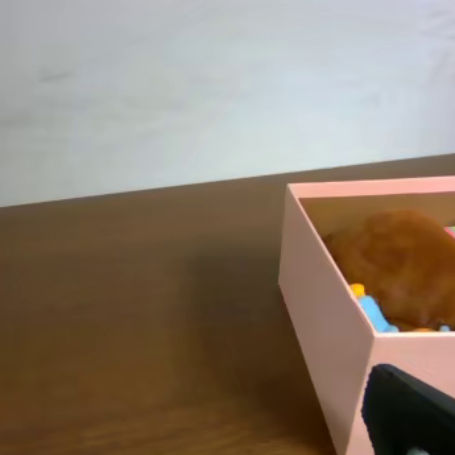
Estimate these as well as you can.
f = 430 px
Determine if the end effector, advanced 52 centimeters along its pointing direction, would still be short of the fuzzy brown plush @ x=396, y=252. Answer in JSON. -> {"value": false}
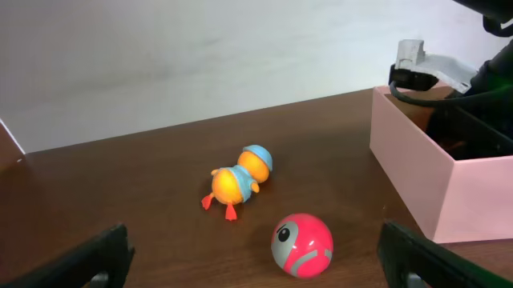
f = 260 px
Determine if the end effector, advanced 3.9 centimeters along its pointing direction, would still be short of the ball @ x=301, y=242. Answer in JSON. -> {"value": true}
